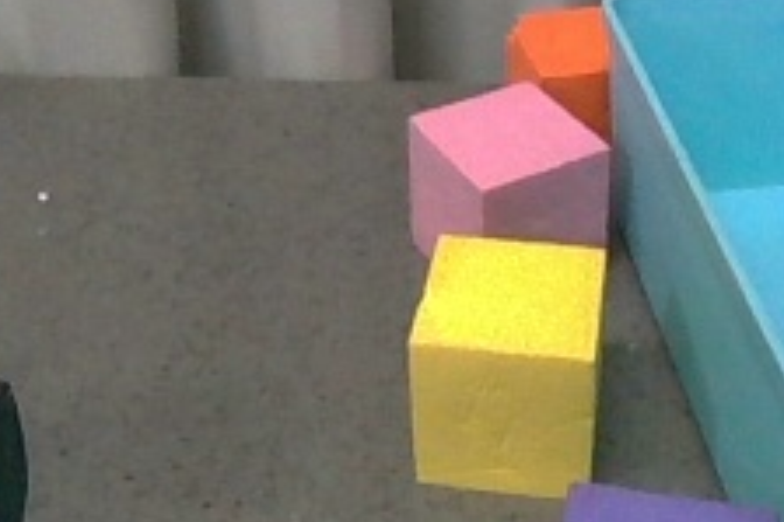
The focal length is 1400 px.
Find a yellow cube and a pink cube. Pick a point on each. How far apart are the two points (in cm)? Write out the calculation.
Yellow cube: at (509, 310), depth ≈ 44.4 cm
Pink cube: at (509, 162), depth ≈ 52.9 cm
Gap in the image plane ≈ 4.4 cm
Depth gap = 52.9 - 44.4 = 8.5 cm
Straight-line distance = √(gap in the image plane² + depth gap²) = √(4.4² + 8.5²) = 9.6 cm
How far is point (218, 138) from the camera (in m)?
0.67
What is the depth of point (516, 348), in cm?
42.9
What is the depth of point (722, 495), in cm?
46.6
